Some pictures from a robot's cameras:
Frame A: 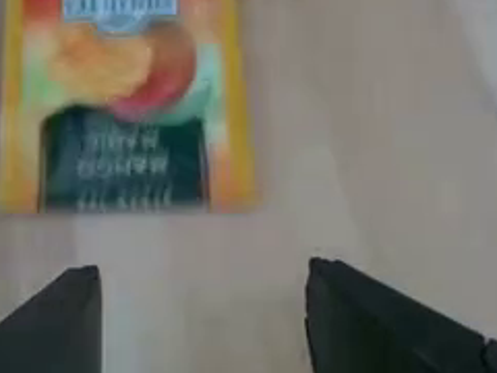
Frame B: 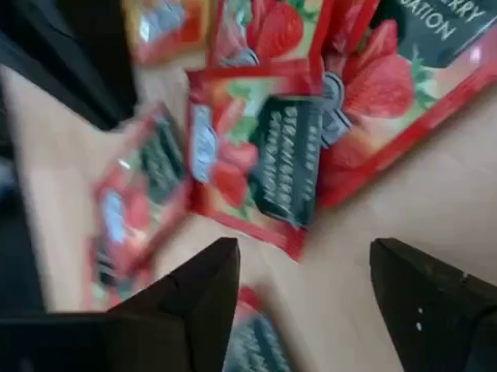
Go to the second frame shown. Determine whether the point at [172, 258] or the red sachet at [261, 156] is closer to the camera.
red sachet at [261, 156]
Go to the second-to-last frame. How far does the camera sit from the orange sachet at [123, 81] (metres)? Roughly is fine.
0.18
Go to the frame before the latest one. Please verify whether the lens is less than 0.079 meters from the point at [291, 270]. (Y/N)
N
